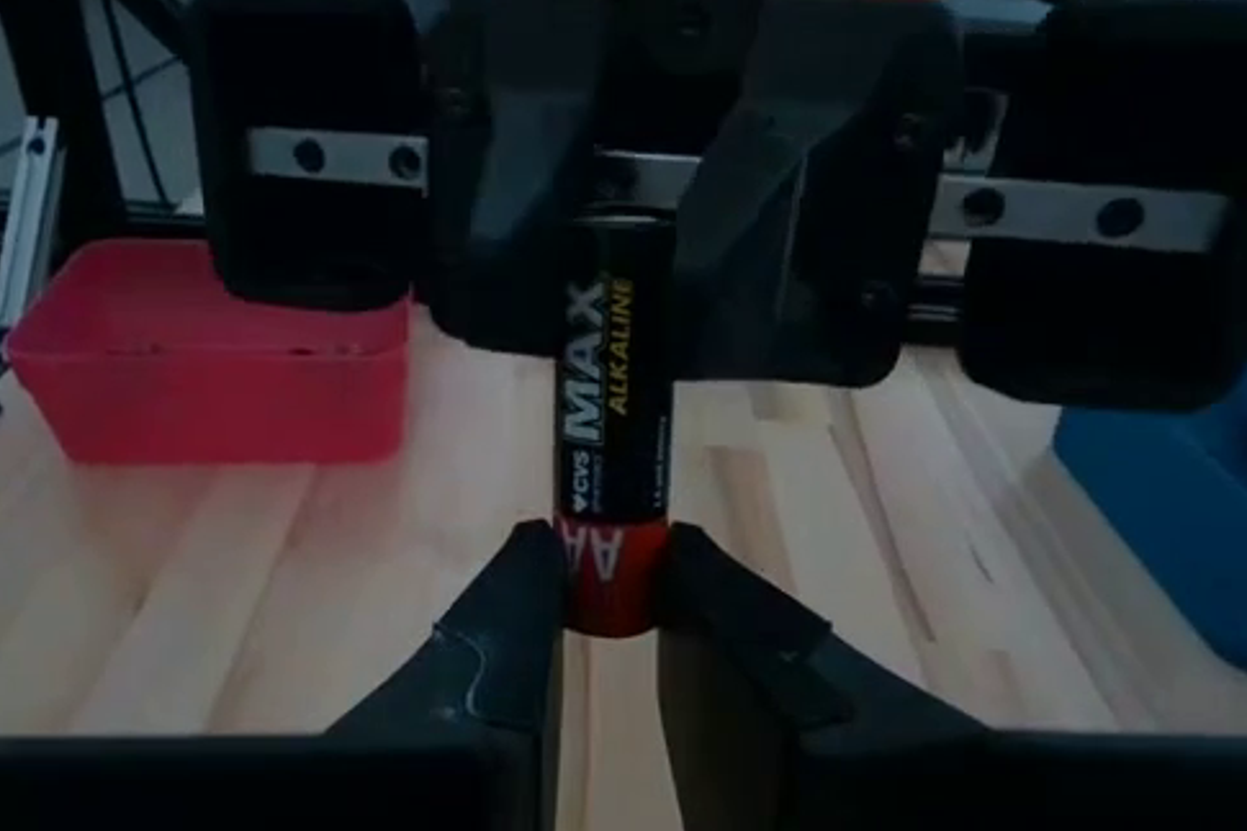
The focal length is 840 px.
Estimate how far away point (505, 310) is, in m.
0.10
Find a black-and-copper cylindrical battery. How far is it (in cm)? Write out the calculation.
Pixel: (618, 353)
Opposite edges: (610, 636), (617, 212)
Span in pixels = sqrt((617 - 610)**2 + (636 - 212)**2) = 424 px
Physical span ~ 4.7 cm
Distance from the camera = focal length * physical span / span in pixels = 840 * 4.7 / 424 = 9.3 cm
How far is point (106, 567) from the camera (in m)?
0.35
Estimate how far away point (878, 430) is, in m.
0.47
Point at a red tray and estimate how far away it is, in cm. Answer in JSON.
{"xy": [178, 374], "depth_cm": 37.5}
